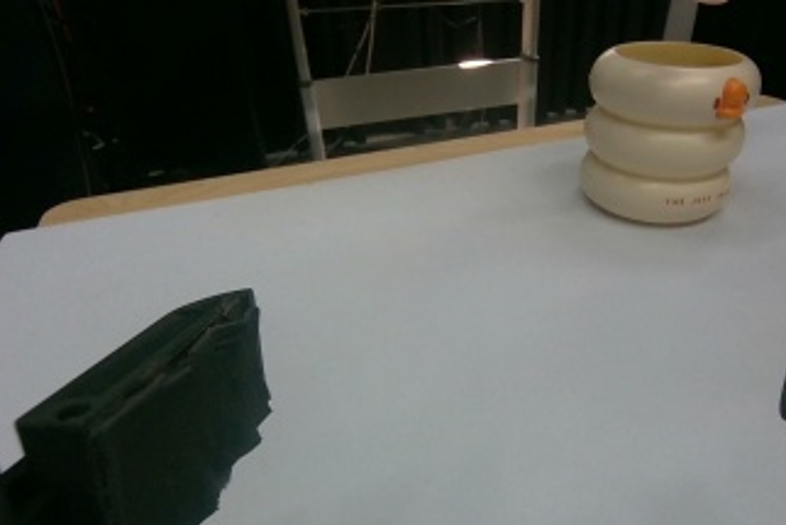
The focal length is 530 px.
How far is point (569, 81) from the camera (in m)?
2.146
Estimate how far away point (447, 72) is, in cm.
171.2
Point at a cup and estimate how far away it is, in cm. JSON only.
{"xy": [677, 89], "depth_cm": 29.9}
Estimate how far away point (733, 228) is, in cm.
34.9
